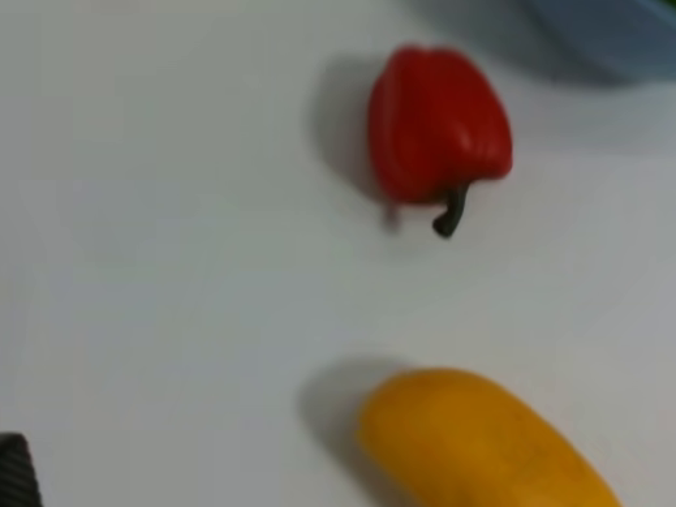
I want to know how far the spot at pixel (599, 52) is from the camera. Answer in cm. Reply in plain English.
Along the camera's viewing axis, the spot at pixel (599, 52) is 41.3 cm out.
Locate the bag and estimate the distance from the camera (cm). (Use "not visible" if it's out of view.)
not visible
Roughly how far is the spot at pixel (245, 429) from the mango at (492, 472) in the actual scene in cm? Reply in plain English. (Use "not visible" if it's out of view.)
The spot at pixel (245, 429) and the mango at (492, 472) sit about 10.2 cm from each other.
